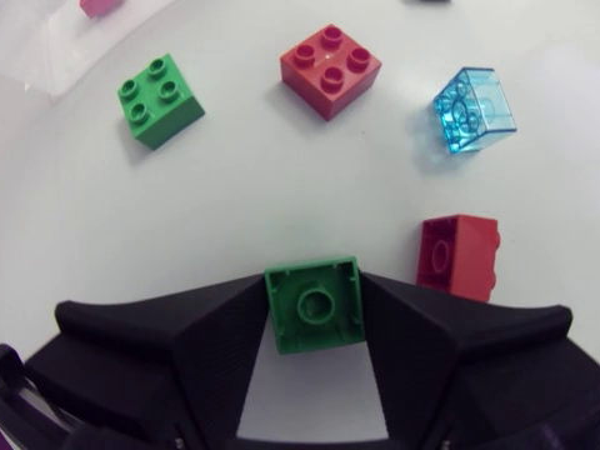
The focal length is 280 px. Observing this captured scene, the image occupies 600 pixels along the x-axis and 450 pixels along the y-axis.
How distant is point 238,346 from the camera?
0.236 feet

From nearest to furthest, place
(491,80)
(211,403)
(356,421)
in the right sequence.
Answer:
(211,403), (491,80), (356,421)

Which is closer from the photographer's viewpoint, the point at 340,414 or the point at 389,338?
the point at 389,338

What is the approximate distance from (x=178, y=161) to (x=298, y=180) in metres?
0.056

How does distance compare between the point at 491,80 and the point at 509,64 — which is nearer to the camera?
the point at 491,80

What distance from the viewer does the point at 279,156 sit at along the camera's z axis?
0.120 m

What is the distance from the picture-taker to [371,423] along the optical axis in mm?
114

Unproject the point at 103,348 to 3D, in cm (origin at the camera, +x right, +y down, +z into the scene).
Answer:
(-3.8, 2.4, 4.1)

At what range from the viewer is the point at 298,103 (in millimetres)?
121

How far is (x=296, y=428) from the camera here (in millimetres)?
114

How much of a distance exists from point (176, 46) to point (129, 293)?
0.131 metres

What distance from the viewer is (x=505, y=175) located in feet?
0.392

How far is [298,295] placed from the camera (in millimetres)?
99

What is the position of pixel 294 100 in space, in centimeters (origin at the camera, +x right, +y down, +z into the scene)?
(-0.3, -5.7, 12.1)

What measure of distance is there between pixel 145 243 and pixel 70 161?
0.241ft

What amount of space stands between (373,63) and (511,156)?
0.304ft

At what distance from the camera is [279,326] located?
94mm

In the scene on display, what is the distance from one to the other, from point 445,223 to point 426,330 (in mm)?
61

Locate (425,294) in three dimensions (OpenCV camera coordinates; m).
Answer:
(0.033, 0.019, 0.068)

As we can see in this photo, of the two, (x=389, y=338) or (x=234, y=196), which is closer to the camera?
(x=389, y=338)

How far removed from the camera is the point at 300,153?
120 millimetres

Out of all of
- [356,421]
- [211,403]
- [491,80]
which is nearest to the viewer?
[211,403]
